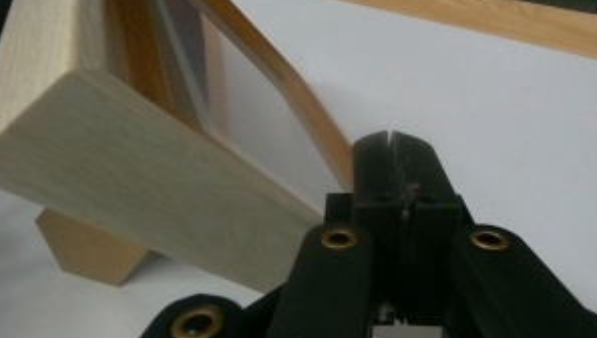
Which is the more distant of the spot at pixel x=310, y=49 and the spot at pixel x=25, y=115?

spot at pixel x=310, y=49

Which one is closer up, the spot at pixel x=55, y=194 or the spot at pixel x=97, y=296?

spot at pixel x=55, y=194

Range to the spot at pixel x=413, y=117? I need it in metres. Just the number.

0.310

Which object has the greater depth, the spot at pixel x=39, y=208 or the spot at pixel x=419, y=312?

spot at pixel x=39, y=208

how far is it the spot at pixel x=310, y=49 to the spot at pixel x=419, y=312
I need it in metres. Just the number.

0.348

